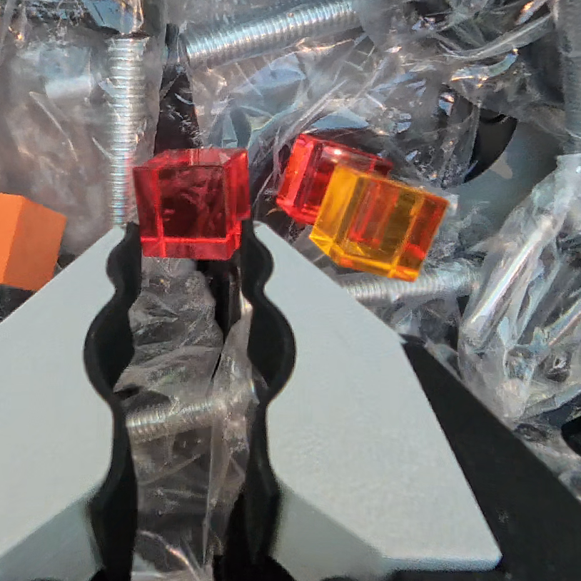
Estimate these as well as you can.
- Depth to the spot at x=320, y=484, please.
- 7.4 cm.
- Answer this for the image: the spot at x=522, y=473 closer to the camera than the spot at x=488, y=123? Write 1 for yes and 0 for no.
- 1
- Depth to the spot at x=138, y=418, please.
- 18.9 cm.
